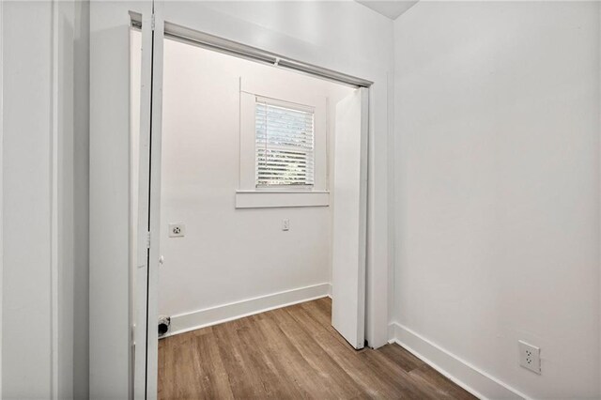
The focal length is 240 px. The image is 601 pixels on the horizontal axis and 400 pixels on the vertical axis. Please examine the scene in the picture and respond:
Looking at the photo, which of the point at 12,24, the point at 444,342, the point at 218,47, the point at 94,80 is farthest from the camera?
the point at 444,342

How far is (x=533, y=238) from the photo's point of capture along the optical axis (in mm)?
1153

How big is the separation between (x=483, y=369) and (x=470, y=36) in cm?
193

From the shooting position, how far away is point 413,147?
1732mm

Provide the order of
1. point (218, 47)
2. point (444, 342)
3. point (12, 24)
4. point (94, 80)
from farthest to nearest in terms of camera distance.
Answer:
point (444, 342) > point (218, 47) > point (94, 80) > point (12, 24)

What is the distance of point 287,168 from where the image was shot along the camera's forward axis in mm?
2508

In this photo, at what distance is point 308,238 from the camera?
261cm

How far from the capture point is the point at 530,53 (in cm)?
116

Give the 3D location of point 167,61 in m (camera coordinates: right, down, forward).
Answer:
(-1.07, -1.12, 1.91)

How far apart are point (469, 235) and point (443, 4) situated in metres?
1.49

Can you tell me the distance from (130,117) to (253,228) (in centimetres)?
143

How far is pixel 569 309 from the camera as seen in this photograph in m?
1.06

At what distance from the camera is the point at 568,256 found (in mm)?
1055

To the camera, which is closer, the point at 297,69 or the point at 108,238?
the point at 108,238

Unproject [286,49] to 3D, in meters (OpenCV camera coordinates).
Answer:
(-0.08, -0.90, 1.42)

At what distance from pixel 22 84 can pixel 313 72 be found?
1.37 m

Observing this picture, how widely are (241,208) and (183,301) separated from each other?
917 millimetres

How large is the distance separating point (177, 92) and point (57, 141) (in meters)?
1.33

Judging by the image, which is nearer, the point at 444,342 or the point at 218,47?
the point at 218,47

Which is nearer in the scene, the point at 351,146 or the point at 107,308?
the point at 107,308

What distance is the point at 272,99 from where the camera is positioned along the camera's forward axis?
2.37m

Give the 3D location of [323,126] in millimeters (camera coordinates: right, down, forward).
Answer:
(260, -833, 2682)

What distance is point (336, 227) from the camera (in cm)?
206
